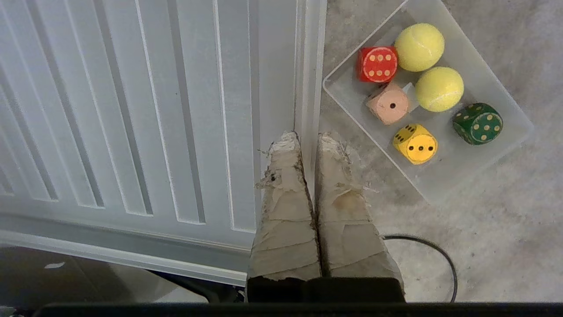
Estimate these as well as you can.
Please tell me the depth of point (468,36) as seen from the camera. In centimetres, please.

~42.2 centimetres

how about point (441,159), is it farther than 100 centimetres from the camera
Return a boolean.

false

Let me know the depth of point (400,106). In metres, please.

~0.409 metres

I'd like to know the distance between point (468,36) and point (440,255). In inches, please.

~15.6 inches

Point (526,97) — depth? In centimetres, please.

~44.8 centimetres

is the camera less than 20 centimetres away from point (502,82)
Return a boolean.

false

